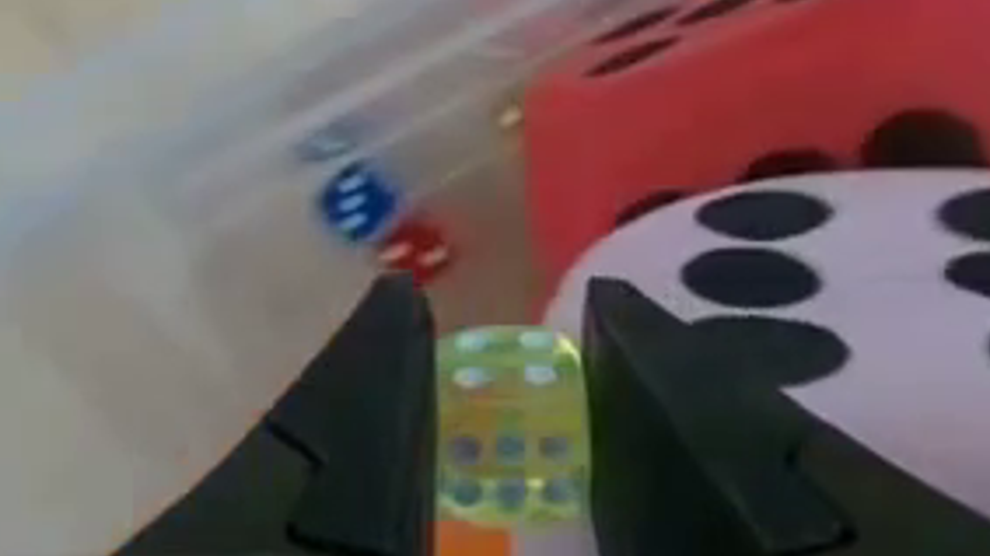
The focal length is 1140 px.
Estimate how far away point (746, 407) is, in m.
0.078
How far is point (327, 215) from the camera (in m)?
0.266
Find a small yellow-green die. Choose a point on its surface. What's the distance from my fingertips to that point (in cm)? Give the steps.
Where the fingertips would meet: pixel (520, 332), depth ≈ 10.9 cm
Small yellow-green die: pixel (508, 368), depth ≈ 9.8 cm
Forward = object depth - fingertip depth = 9.8 - 10.9 = -1.1 cm
Right of the fingertips ≈ -0.2 cm
Down from the fingertips ≈ 0.1 cm
Total distance = √(forward² + right² + down²) = √((-1.1)² + (-0.2)² + 0.1²) = 1.1 cm
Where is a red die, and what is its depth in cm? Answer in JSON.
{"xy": [837, 61], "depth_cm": 17.1}
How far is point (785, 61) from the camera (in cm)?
17.2
